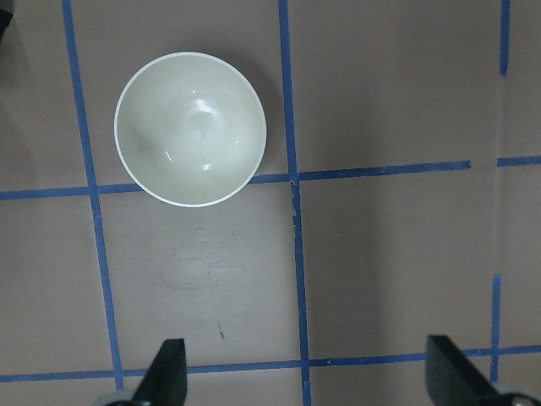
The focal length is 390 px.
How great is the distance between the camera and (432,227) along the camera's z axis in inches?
18.42

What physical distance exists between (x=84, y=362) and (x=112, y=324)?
2.60 inches

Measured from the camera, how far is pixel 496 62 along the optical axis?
1.430 ft

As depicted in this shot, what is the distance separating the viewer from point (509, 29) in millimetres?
430

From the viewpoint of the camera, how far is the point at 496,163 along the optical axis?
0.454 metres

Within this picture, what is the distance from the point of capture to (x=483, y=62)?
17.17 inches

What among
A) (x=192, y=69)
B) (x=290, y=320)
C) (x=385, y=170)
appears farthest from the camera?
(x=290, y=320)

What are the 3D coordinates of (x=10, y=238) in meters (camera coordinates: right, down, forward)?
(-0.323, 0.045, 0.477)

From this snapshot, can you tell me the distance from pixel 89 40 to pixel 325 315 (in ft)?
1.399

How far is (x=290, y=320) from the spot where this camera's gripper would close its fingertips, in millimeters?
341

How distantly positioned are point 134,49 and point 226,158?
0.160 metres

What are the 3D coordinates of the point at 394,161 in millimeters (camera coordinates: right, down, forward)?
(140, -48, 456)

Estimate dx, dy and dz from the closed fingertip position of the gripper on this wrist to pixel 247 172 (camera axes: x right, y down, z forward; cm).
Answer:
(-4.1, -9.1, 26.3)

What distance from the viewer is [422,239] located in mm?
470

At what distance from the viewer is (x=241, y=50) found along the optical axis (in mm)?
442

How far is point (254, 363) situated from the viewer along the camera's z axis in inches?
19.65

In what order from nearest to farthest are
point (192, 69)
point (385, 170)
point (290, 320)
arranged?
point (192, 69), point (385, 170), point (290, 320)

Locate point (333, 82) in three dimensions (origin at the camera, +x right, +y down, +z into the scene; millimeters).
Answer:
(67, -136, 443)

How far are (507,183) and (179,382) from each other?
452 millimetres

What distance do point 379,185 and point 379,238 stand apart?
2.51 inches

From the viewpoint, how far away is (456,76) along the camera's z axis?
439 mm

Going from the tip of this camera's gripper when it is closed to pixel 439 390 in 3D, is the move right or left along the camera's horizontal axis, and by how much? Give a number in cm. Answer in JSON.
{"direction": "right", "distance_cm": 4.4}

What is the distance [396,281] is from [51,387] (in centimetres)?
46.6

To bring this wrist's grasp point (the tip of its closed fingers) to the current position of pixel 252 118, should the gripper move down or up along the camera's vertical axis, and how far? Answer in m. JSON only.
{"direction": "up", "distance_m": 0.149}

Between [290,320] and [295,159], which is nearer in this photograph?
[295,159]

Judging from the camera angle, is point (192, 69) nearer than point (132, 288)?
Yes
